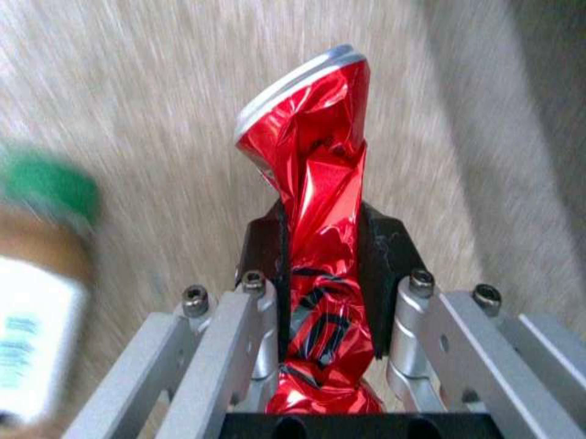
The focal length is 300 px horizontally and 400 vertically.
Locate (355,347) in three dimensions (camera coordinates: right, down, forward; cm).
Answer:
(2.4, 3.7, 11.7)

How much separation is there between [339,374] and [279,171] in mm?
64

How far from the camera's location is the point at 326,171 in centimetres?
11.4

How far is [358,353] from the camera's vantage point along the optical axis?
0.118 meters

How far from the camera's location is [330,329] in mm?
116

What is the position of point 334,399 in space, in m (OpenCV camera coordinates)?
(0.016, 0.052, 0.116)

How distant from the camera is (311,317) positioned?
116mm

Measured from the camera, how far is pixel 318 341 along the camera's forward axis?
0.382 feet

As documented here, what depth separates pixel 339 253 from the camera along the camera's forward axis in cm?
11.6

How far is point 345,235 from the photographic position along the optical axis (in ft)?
0.379

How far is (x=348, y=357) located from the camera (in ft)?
0.385

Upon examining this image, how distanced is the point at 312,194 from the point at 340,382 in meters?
0.057

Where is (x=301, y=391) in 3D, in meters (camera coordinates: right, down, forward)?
(0.003, 0.050, 0.115)

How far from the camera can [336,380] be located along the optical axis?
118 millimetres
